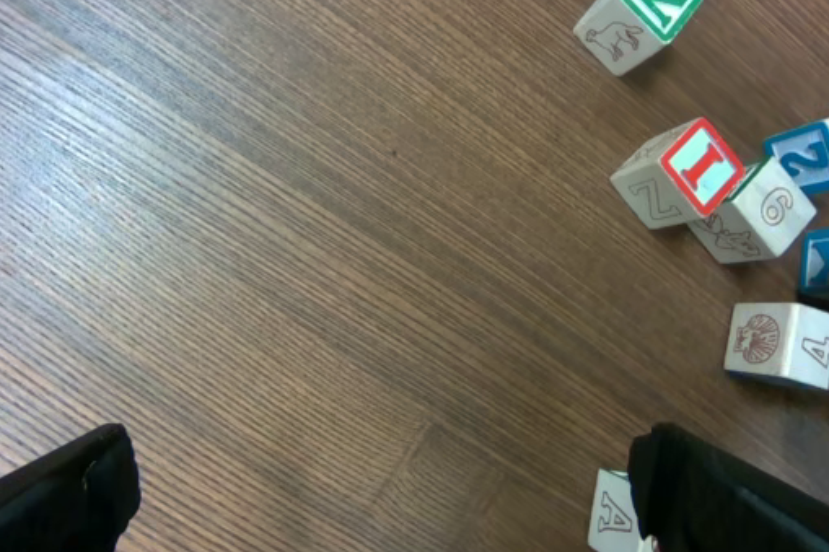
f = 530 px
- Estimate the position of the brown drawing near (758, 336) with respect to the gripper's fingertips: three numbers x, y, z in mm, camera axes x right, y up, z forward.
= (154, 5, 123)
